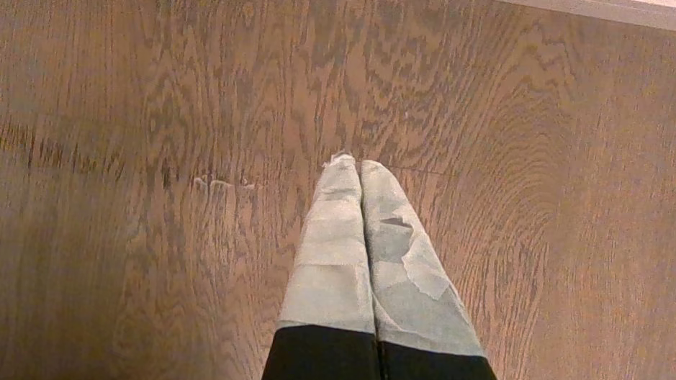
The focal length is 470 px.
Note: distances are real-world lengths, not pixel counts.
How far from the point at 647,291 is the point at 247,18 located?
0.618 meters

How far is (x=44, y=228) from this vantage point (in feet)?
1.809

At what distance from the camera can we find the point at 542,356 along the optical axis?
0.609m

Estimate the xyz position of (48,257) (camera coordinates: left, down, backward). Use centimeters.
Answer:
(35.8, 8.3, -55.3)

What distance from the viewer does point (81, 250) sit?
0.556 metres

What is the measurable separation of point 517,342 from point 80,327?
556 millimetres

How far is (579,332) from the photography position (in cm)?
61.2

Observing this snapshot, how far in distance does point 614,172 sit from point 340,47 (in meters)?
0.383

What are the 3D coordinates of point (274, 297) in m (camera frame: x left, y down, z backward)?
(0.080, 0.135, -0.579)

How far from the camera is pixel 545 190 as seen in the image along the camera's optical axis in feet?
1.975

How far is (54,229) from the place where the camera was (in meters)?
0.552

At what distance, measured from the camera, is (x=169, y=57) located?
0.556 metres

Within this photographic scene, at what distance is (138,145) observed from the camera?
0.557m

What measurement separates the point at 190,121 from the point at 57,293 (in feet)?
0.893

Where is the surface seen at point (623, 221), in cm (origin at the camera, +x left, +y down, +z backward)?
(-36.6, 4.1, -61.3)

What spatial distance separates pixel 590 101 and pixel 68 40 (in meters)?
0.651

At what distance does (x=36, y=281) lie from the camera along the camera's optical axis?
55.3 cm

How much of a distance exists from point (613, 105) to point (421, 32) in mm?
261
